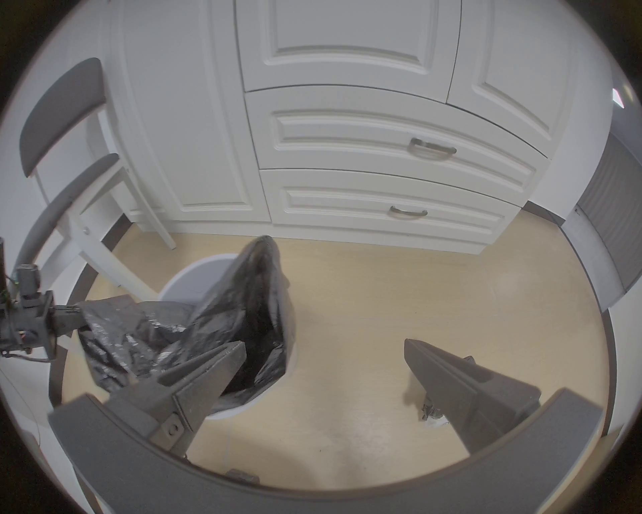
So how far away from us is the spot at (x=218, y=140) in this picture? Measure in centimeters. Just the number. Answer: 32.6
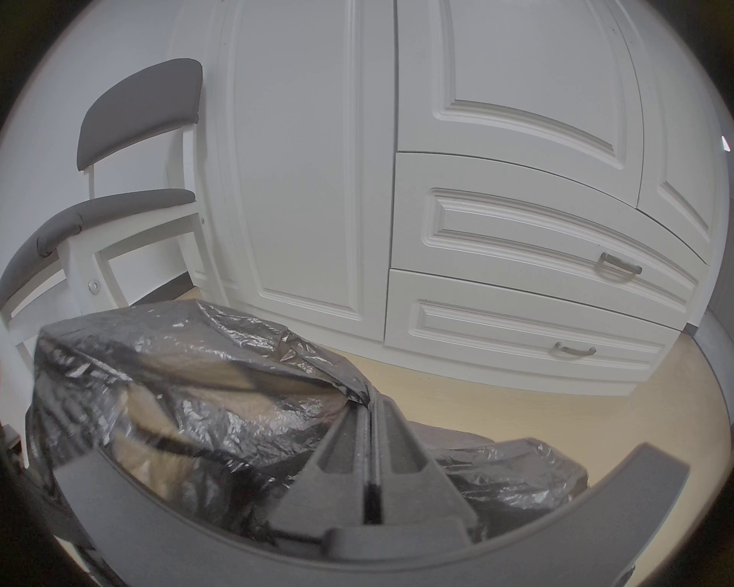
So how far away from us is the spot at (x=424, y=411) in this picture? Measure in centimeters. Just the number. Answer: 37.1
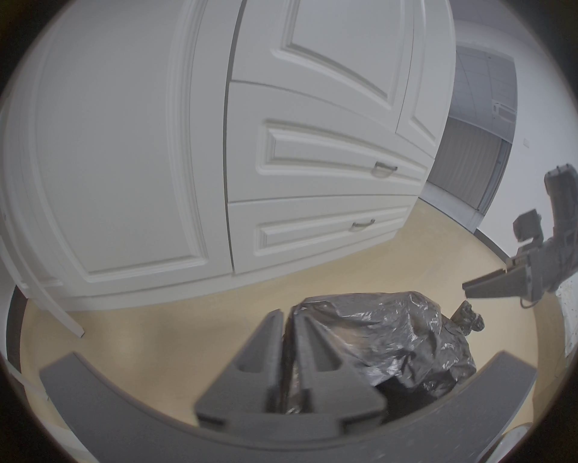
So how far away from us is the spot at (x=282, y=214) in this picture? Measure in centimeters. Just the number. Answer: 31.2
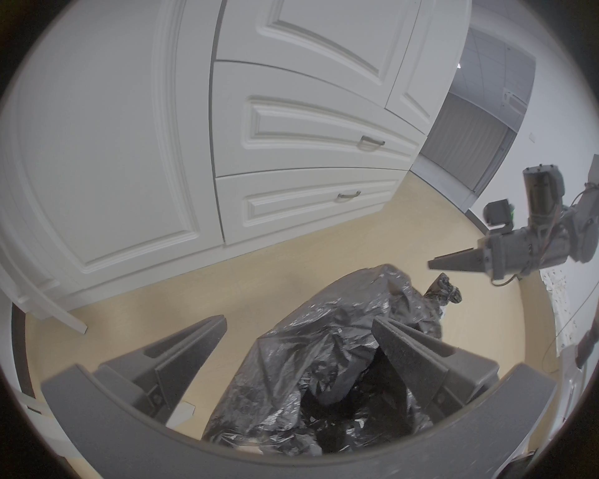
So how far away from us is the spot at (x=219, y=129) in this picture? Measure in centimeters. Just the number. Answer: 19.8
